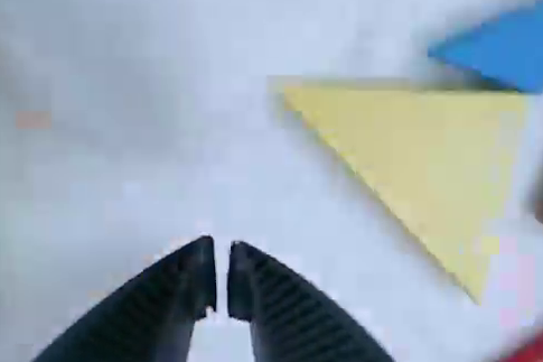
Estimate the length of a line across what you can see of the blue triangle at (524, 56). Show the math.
True size ≈ 2.3 cm
Opposite edges: (504, 10), (539, 91)
Size in pixels = √((539 − 504)² + (91 − 10)²) = 88 px
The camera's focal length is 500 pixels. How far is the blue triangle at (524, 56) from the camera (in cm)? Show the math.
Distance from the camera = focal length × true size / size in pixels = 500 × 2.3 / 88 = 13.1 cm
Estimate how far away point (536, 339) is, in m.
0.165
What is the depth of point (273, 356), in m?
0.090
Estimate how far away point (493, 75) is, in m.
0.132
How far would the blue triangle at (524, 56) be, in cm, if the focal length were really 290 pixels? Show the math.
Distance from the camera = focal length × true size / size in pixels = 290 × 2.3 / 88 = 7.6 cm
